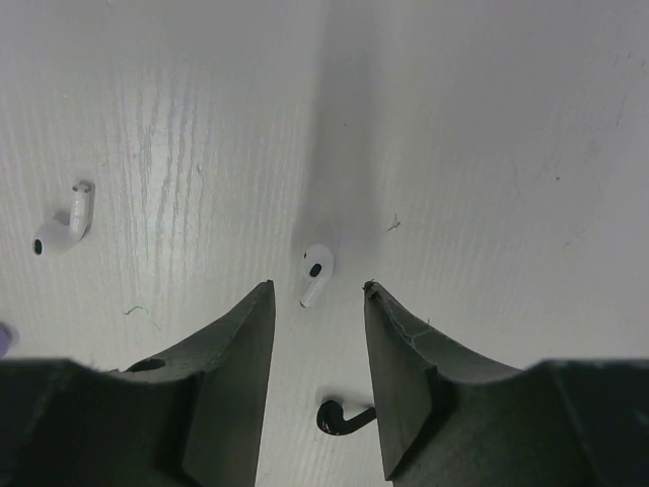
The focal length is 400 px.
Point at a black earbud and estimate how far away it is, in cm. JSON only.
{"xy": [330, 420], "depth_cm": 20.4}
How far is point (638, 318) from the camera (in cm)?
19.8
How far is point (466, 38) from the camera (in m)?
0.143
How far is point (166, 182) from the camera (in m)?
0.158
